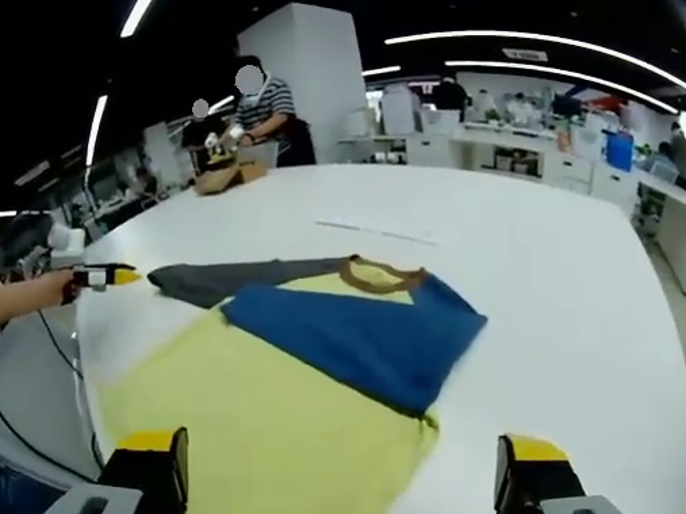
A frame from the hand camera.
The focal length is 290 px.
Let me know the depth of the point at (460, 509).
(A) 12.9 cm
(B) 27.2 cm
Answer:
A
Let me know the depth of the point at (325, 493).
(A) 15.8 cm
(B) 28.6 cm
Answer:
A
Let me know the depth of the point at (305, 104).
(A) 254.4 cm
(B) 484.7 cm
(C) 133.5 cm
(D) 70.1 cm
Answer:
A
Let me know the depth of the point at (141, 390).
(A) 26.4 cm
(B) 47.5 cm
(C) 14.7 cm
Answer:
A
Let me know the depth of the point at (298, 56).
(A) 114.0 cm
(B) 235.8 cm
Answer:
B
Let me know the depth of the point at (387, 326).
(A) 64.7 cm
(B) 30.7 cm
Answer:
B
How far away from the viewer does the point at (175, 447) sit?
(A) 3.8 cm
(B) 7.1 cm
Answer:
B
